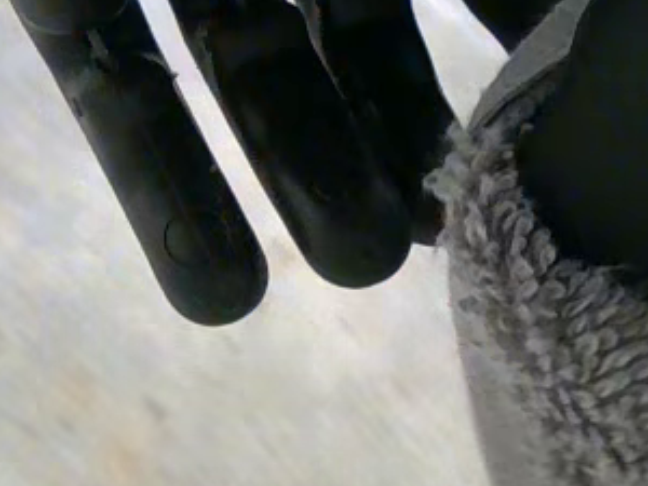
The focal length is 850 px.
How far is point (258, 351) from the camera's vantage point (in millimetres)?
616

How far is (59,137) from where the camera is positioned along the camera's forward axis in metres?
0.74

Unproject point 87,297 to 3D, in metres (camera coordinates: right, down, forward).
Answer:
(-0.172, 0.041, 0.659)

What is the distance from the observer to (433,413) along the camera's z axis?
0.57 meters

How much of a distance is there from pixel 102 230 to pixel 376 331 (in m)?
0.23

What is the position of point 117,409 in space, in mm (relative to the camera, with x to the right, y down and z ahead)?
(-141, 116, 609)

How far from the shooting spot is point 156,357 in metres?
0.62

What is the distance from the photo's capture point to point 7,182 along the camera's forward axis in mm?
719

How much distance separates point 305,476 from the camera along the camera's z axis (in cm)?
56.0

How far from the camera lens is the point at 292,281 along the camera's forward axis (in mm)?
642

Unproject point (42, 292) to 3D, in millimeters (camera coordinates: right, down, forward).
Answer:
(-206, 38, 666)

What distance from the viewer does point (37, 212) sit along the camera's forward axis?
70.2 cm

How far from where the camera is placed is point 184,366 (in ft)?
2.03
